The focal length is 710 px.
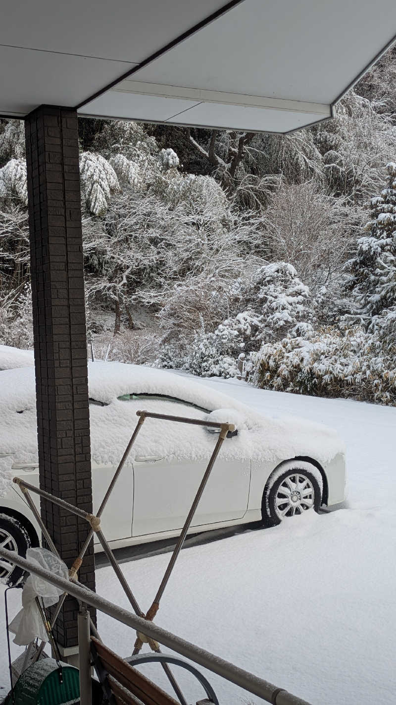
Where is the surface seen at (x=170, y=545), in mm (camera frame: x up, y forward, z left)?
(-1445, 5309, 210)

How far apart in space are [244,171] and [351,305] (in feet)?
23.7

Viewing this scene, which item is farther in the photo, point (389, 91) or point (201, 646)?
point (389, 91)

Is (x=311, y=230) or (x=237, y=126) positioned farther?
(x=311, y=230)

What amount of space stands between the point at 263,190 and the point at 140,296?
521 cm

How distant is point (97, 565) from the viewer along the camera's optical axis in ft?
16.1

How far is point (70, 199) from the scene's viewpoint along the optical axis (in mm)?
3604

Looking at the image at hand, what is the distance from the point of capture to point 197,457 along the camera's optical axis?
511cm

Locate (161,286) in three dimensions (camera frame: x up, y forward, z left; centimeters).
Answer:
(190, 2028, 106)

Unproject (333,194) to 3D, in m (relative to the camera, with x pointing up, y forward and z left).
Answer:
(4.86, 21.78, -4.19)

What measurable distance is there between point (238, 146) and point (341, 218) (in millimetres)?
4311

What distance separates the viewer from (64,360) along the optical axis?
367 centimetres

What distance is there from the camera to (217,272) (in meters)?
19.3

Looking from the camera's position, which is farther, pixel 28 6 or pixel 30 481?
pixel 30 481

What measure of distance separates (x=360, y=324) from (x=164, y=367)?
4852 mm

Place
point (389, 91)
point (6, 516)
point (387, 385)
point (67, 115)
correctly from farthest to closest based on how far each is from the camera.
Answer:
point (389, 91), point (387, 385), point (6, 516), point (67, 115)

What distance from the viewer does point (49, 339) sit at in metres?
3.66

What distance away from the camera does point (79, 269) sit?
144 inches

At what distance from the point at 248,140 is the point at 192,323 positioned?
7.77 m

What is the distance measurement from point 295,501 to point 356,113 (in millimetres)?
19351

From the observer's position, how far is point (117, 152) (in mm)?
19344

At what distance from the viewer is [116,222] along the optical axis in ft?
63.8

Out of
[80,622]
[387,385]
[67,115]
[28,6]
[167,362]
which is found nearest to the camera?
[80,622]
